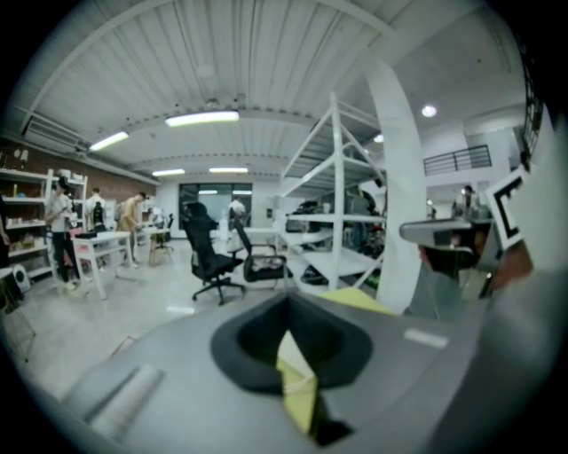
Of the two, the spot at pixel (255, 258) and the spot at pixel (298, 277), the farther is the spot at pixel (298, 277).
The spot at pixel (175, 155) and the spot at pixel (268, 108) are 10.7 feet apart.
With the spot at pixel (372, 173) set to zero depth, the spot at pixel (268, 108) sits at 2.6 feet.
